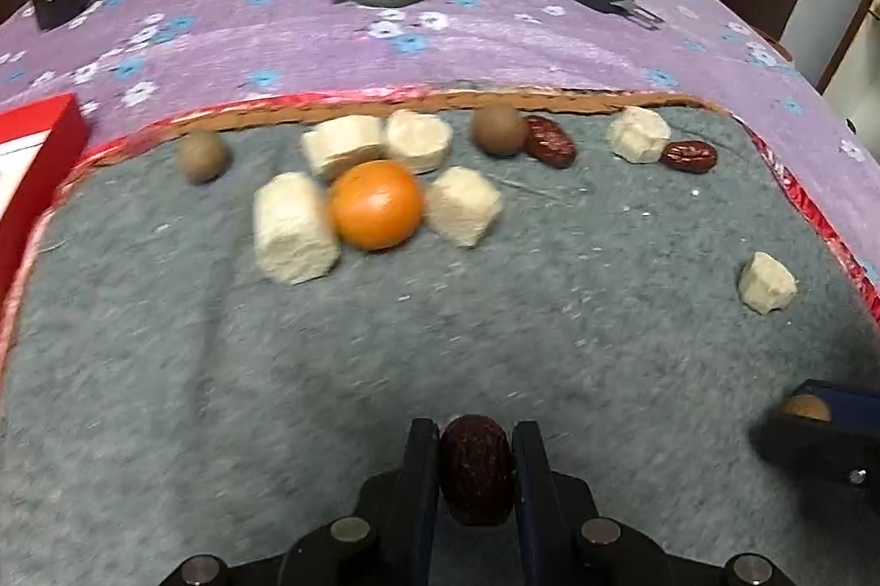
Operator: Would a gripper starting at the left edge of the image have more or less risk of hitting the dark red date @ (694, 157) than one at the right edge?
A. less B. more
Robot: A.
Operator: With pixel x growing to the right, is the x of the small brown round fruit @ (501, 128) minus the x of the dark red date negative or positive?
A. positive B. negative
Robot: B.
